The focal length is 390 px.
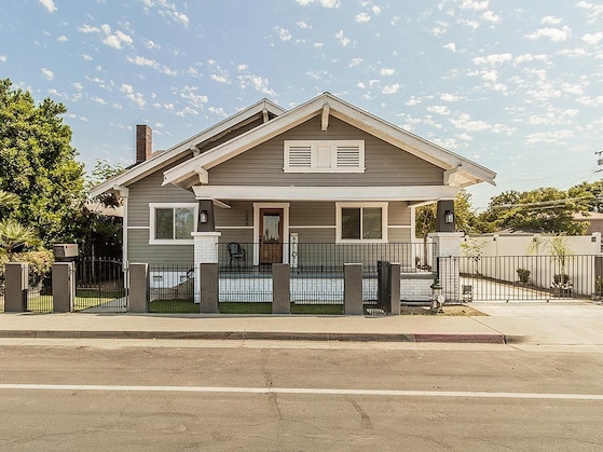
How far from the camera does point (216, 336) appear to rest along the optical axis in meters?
8.16

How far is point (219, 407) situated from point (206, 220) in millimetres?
7493

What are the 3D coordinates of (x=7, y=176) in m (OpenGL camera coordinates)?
(-10.96, 1.85, -14.12)

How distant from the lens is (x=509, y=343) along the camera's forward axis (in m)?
8.07

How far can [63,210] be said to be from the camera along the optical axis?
15.4 meters

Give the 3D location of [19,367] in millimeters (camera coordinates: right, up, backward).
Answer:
(-4596, -2305, -6200)

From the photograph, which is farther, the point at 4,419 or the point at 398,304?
the point at 398,304

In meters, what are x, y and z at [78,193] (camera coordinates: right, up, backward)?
(-9.50, 1.38, -16.22)

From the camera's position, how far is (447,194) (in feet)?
38.5

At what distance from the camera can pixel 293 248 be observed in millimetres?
14740

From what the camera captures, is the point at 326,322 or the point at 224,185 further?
the point at 224,185

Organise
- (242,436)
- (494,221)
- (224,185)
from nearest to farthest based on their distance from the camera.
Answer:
(242,436)
(224,185)
(494,221)

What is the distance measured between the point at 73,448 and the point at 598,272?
48.2 ft

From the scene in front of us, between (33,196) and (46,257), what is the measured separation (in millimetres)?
2798

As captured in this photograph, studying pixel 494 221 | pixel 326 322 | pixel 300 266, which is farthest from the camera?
pixel 494 221

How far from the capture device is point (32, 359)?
261 inches

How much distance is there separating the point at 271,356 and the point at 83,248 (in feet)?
43.7

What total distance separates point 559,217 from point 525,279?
26.9 meters

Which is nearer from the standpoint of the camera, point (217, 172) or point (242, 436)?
point (242, 436)

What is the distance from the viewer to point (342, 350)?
7423 millimetres

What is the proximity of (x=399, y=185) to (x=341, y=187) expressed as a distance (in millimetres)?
1814

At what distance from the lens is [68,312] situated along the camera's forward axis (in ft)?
32.6

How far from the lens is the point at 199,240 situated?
11422 millimetres
